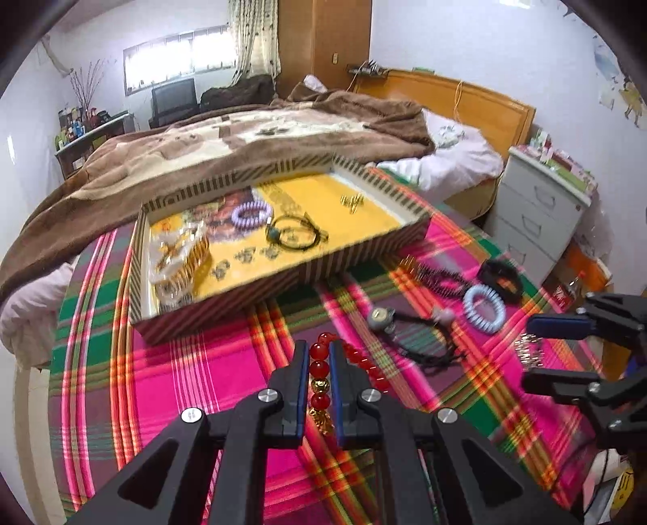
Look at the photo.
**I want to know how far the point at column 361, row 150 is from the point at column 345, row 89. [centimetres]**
Roughly 148.6 centimetres in a straight line.

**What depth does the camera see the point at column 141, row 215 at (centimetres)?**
Looks like 26.4 centimetres.

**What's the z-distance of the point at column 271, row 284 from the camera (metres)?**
Roughly 0.202 metres.

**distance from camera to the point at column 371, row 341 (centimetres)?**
Maybe 19.3 centimetres.

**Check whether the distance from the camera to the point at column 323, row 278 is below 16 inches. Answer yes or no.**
yes

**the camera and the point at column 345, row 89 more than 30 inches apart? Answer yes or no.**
yes

